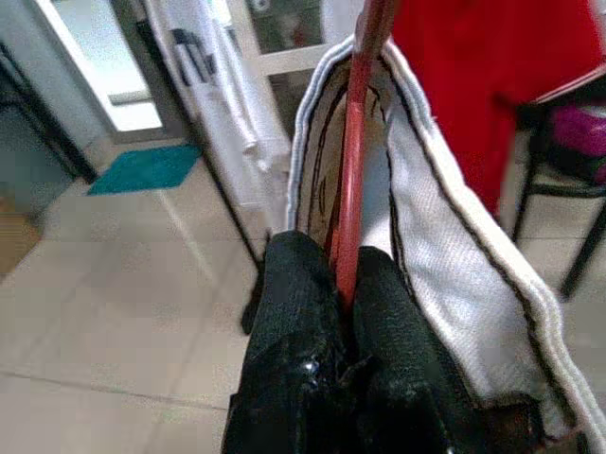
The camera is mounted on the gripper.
Determine whether the surface at x=376, y=331 is positioned at a distance of less than 42mm from the camera. Write 1 for yes and 0 for no.
0
Tell me how far into the scene the surface at x=468, y=386 sits, measured from the camera. A rough figure will do.
The camera is 78mm from the surface at x=468, y=386.
The surface at x=342, y=230 — depth? A rough figure will do.
It's roughly 73mm from the lens.
Could you estimate how far the surface at x=535, y=425 is from the camera? A rough figure will do.
I'd estimate 71mm.
Find the depth of the surface at x=537, y=349. A rough figure will do.
Its depth is about 72mm.
Tell me the distance from the viewpoint to the surface at x=352, y=133. A rough figure will do.
I'd estimate 76mm.
